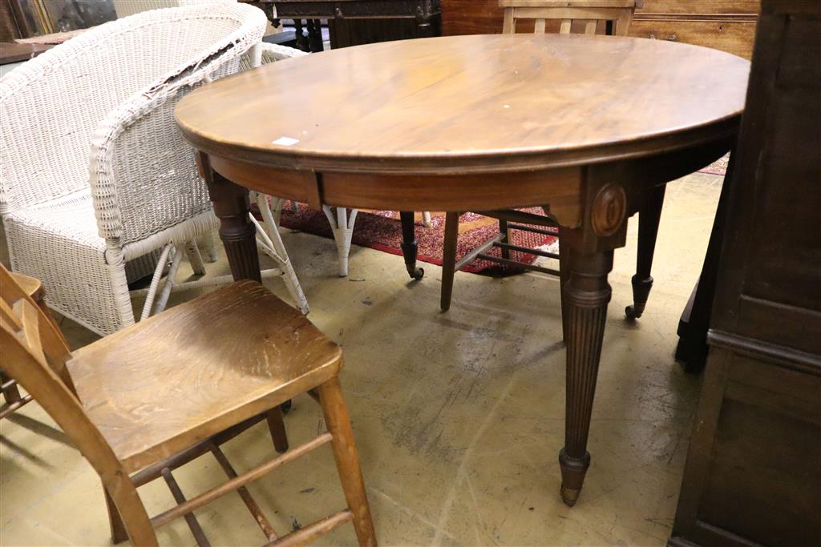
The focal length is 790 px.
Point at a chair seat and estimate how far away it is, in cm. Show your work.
Location: (200, 370)
Endpoints: (83, 407), (320, 333)
Size in pixels = √((320 − 83)² + (407 − 333)²) = 248 px
True size ≈ 41.6 cm
Depth = focal length × true size ÷ size in pixels = 790 × 41.6 ÷ 248 = 132.5 cm
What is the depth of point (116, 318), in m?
1.89
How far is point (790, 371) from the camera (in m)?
1.19
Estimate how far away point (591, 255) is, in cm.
130.4
